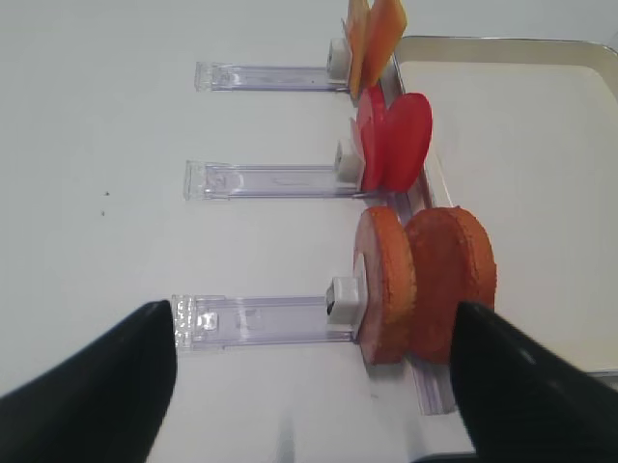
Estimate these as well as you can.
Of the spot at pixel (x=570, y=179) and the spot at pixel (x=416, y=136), the spot at pixel (x=416, y=136) is higher.
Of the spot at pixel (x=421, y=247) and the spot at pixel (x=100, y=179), the spot at pixel (x=421, y=247) is higher.
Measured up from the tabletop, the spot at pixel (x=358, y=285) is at 0.046 m.
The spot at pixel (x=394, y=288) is 0.095 m above the tabletop.
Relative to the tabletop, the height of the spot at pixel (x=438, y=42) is 0.016 m.
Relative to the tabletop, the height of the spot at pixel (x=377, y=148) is 0.066 m.
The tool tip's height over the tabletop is 0.204 m.
